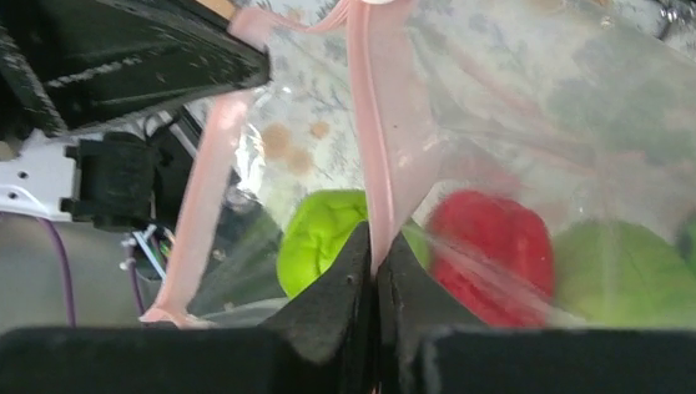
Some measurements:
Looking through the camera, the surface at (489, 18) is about 47.9 centimeters away.
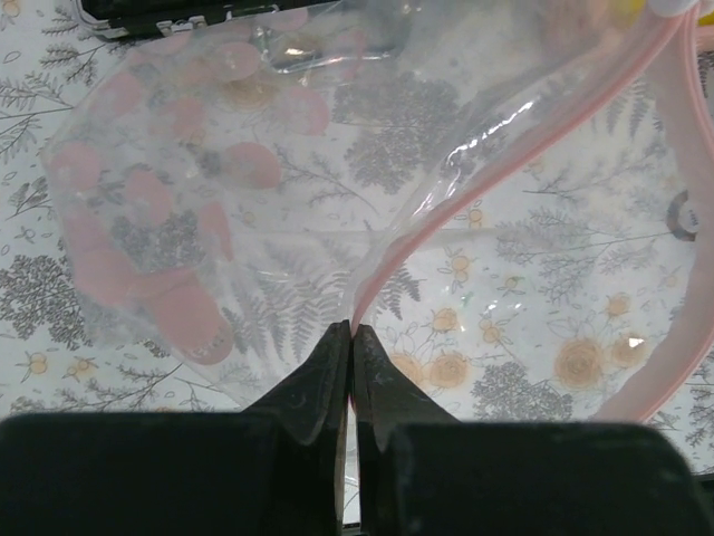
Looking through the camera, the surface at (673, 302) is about 37.8 centimeters away.
